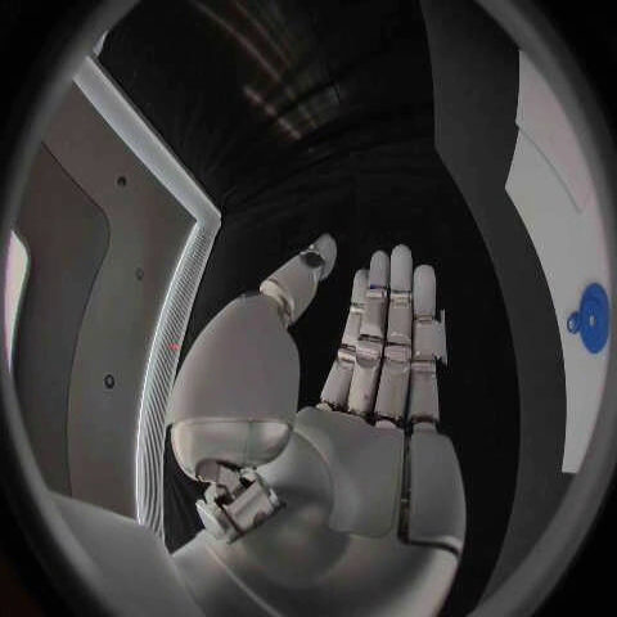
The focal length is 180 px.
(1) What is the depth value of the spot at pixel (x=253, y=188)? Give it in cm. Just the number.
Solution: 131.3
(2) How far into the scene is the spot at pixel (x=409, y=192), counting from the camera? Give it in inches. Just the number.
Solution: 27.5
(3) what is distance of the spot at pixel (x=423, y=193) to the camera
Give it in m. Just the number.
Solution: 0.660
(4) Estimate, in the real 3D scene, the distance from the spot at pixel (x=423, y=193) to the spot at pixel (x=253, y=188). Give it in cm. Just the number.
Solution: 126.0
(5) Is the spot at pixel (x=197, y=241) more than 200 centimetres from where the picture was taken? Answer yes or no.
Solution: No
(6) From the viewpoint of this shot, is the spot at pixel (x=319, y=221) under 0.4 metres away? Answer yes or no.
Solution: No
